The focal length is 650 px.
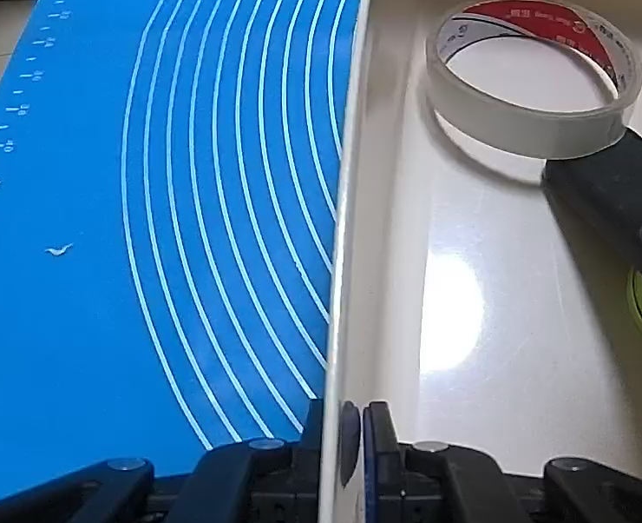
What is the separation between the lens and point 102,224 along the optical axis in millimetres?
247

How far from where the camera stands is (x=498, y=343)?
219 mm

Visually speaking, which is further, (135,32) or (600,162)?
(135,32)

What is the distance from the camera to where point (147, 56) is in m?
0.28

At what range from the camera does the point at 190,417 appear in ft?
0.71

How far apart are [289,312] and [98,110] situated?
0.418ft

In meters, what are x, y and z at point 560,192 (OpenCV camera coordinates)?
(0.091, -0.026, 0.233)

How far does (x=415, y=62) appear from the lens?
25.8 cm

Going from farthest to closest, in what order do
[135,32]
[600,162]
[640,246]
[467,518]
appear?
[135,32] → [600,162] → [640,246] → [467,518]

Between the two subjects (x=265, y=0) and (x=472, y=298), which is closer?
(x=472, y=298)

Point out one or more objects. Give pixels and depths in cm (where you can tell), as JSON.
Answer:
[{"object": "cream bin", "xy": [351, 250]}, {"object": "blue mat", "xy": [143, 85], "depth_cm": 27.3}]

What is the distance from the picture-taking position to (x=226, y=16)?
28.7 cm

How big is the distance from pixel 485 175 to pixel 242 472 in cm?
18.4

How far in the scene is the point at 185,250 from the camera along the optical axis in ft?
0.79

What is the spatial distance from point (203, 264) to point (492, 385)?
0.371 ft

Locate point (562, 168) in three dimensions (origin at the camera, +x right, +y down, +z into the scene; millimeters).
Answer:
(91, -35, 231)

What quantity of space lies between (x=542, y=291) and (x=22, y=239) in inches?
8.10

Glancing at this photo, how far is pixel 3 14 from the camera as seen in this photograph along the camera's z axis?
36.93 inches
